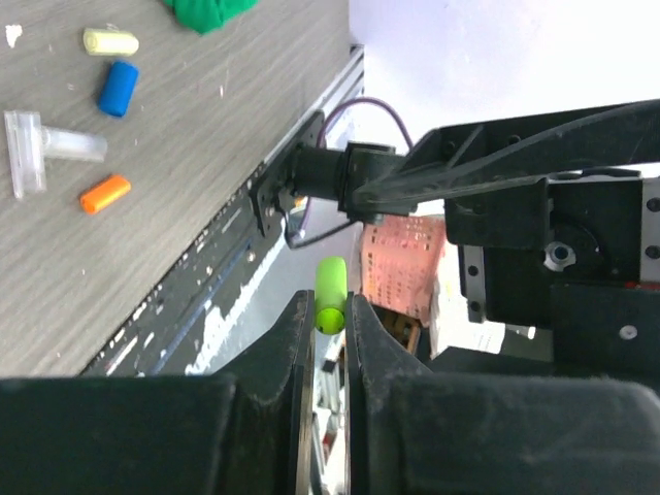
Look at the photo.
How much more distant than point (239,459) is point (388,285)? Use a full sentence. -> In this image, point (388,285) is behind point (239,459) by roughly 96.6 centimetres.
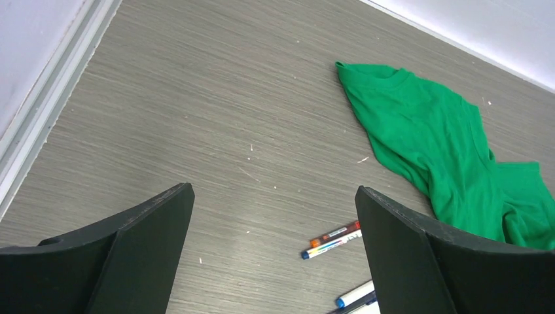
How much more distant than point (209,163) is point (327,48)? Use a full sentence. -> In this image, point (327,48) is behind point (209,163) by roughly 11.3 centimetres.
